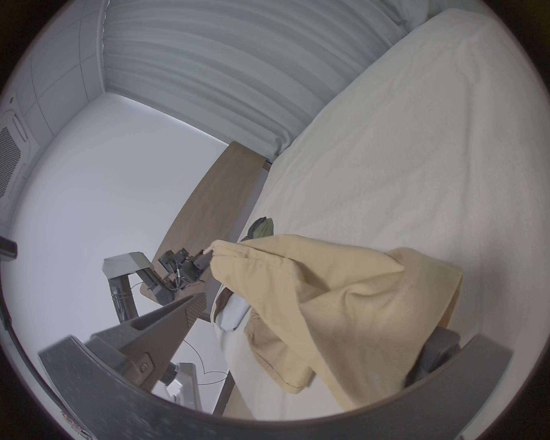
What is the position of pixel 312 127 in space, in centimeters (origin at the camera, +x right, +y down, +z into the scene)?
(25.0, -60.6, 85.4)

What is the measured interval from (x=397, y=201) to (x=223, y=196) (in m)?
1.146

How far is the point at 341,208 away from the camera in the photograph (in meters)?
0.291

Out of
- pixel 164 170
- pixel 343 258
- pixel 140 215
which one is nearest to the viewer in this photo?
pixel 343 258

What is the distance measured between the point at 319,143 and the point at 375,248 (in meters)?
0.562

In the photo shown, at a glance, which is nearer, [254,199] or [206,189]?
[206,189]

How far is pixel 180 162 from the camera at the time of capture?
3.697 feet

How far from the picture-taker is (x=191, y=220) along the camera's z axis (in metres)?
0.987

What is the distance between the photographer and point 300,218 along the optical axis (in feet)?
1.419

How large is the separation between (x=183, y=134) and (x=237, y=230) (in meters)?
1.121

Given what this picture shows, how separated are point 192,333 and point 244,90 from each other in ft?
5.901

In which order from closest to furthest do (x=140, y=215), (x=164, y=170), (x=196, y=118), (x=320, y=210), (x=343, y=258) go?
(x=343, y=258)
(x=320, y=210)
(x=140, y=215)
(x=164, y=170)
(x=196, y=118)

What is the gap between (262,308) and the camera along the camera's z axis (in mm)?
215

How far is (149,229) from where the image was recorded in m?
0.876

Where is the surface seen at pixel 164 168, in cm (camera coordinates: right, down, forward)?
(-93.8, -44.1, 104.5)

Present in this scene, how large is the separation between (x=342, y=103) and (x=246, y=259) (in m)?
0.834

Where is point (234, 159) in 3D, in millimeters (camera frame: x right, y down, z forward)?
(-376, -565, 1292)

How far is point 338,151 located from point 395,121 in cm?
19.2

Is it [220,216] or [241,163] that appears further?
[241,163]

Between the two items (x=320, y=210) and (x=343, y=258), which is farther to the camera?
(x=320, y=210)

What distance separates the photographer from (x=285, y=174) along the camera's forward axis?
0.823 meters

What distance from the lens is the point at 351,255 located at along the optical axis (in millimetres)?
183

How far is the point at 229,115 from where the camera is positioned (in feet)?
3.609
